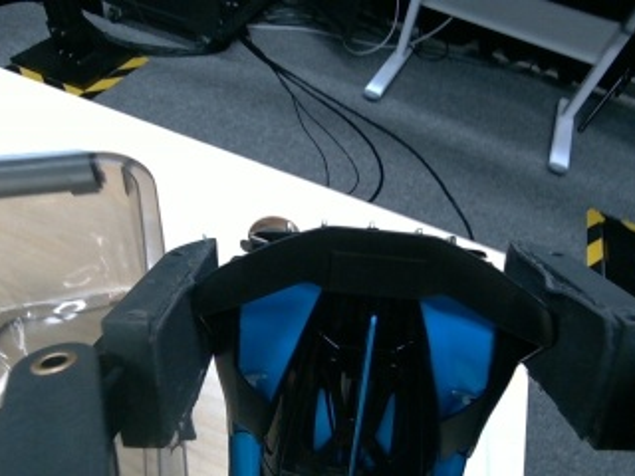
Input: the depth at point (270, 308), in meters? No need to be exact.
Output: 0.08 meters
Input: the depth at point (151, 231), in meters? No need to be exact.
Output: 0.24 meters
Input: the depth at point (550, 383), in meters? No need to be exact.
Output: 0.08 meters
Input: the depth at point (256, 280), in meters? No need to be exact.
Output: 0.08 meters
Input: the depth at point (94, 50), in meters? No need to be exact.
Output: 1.58 meters
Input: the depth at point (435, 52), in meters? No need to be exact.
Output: 1.96 meters
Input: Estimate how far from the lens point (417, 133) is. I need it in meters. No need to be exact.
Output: 1.58 meters
